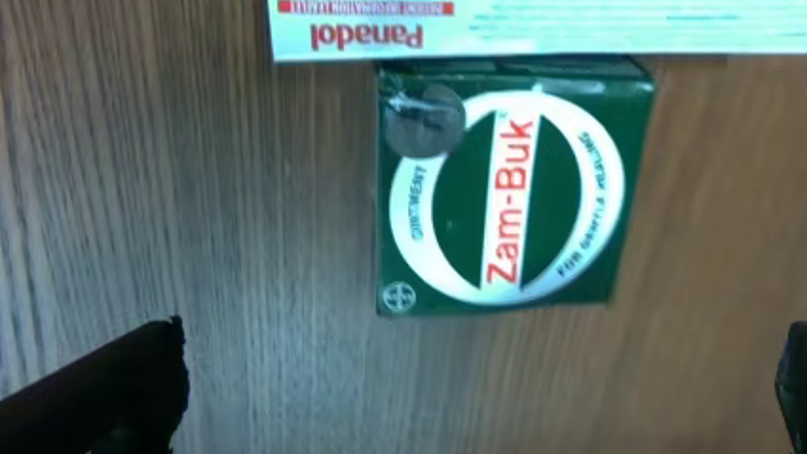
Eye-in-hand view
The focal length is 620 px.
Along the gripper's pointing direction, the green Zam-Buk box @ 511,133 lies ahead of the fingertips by 5.5 cm.
